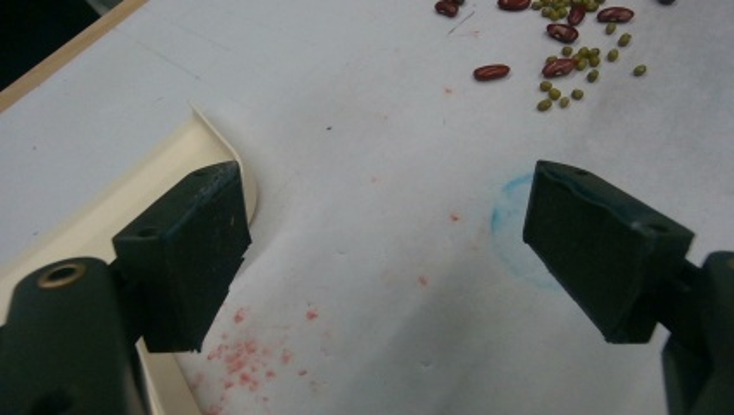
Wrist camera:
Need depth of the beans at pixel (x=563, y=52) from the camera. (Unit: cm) Close to 18.0 cm.
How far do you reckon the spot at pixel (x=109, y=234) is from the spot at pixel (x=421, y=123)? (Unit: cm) Roughly 17.4 cm.
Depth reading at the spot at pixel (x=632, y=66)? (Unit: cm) It's about 16.6 cm away.
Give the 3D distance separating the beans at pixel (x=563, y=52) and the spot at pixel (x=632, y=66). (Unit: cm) Straight line: 3.0 cm.
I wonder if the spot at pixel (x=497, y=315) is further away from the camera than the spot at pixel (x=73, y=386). yep
